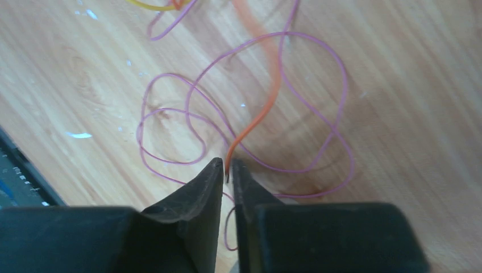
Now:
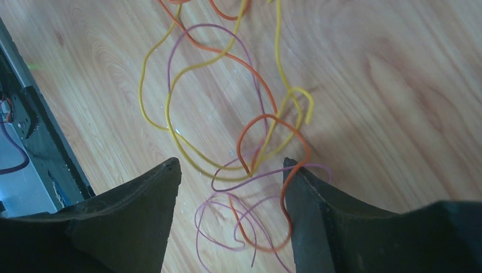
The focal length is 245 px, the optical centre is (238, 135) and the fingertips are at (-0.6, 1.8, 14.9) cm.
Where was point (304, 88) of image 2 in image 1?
out of view
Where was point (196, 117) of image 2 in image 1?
out of view
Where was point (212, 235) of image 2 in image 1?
[158, 148]
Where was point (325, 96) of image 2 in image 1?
out of view
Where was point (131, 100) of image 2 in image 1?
out of view
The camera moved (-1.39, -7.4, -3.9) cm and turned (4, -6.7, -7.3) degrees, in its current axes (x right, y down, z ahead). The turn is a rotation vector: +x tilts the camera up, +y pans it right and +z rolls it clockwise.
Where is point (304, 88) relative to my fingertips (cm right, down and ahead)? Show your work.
In image 1: out of view, so can't triangulate
Depth by eye ~ 13.7 cm
Right of the camera = (x - centre x) * depth / focal length = (304 - 238) * 13.7 / 245 = 3.7 cm
Down from the camera = (y - centre y) * depth / focal length = (88 - 135) * 13.7 / 245 = -2.6 cm
From the fingertips = (right, down, depth) - fingertips = (3.7, -2.6, 13.7) - (-0.6, 1.8, 14.9) = (4.3, -4.4, -1.2) cm
Would the fingertips close on that exact spot? no
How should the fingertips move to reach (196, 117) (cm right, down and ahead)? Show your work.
In image 1: out of view, so can't triangulate
Depth by eye ~ 18.9 cm
Right of the camera = (x - centre x) * depth / focal length = (196 - 238) * 18.9 / 245 = -3.2 cm
Down from the camera = (y - centre y) * depth / focal length = (117 - 135) * 18.9 / 245 = -1.4 cm
From the fingertips = (right, down, depth) - fingertips = (-3.2, -1.4, 18.9) - (-0.6, 1.8, 14.9) = (-2.6, -3.2, 4.0) cm
Would the fingertips close on that exact spot? no
